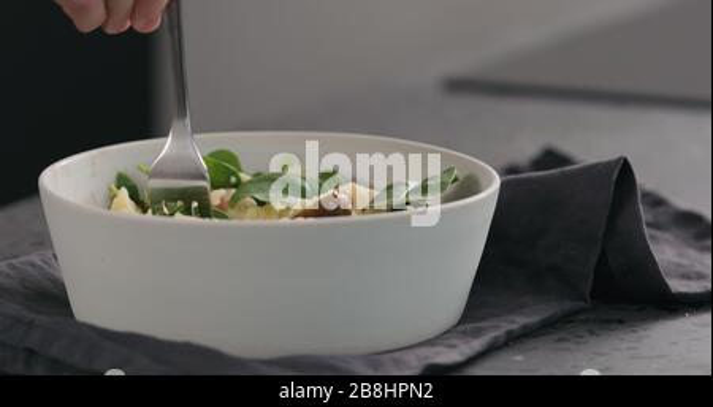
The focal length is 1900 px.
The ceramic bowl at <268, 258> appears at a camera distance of 27.2 inches.
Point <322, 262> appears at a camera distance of 27.4 inches.
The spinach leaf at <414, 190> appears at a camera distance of 30.4 inches.
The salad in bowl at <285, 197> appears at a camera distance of 30.2 inches.
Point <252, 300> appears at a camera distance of 27.5 inches.
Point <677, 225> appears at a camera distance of 36.8 inches.
